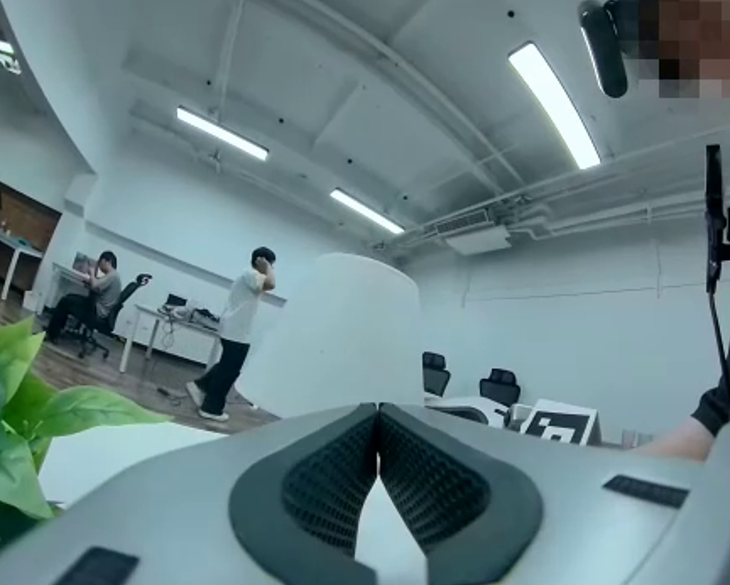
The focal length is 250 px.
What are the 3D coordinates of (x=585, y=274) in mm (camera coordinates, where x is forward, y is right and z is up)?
(2406, 2576, 175)

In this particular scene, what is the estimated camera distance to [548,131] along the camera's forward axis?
198.8cm

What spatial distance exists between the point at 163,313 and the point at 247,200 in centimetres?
239.0

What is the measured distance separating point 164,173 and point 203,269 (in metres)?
1.696

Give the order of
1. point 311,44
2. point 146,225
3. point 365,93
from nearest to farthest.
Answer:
1. point 311,44
2. point 365,93
3. point 146,225

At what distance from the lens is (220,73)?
195.8cm

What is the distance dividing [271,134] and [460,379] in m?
4.238

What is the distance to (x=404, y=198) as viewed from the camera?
3900 millimetres

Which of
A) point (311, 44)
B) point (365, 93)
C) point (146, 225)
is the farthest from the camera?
point (146, 225)

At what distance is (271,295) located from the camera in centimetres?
420.7

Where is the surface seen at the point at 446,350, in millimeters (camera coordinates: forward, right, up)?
(3779, 1254, -908)

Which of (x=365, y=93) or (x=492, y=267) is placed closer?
(x=365, y=93)

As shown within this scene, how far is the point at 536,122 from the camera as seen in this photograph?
1.959 m

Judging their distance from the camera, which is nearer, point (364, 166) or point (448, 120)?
point (448, 120)

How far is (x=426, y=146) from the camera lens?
2.794m

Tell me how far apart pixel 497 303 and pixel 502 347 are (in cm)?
62.8

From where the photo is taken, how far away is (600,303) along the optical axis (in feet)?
7.195

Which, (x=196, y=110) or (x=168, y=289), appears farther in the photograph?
(x=168, y=289)

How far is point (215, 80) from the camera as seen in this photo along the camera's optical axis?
2.322 meters

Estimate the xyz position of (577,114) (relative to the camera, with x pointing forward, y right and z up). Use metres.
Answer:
(1.208, 1.478, 1.230)

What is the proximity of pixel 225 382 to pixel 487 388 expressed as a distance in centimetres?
272.9

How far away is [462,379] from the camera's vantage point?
133.90 inches

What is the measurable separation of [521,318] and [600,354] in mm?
1068
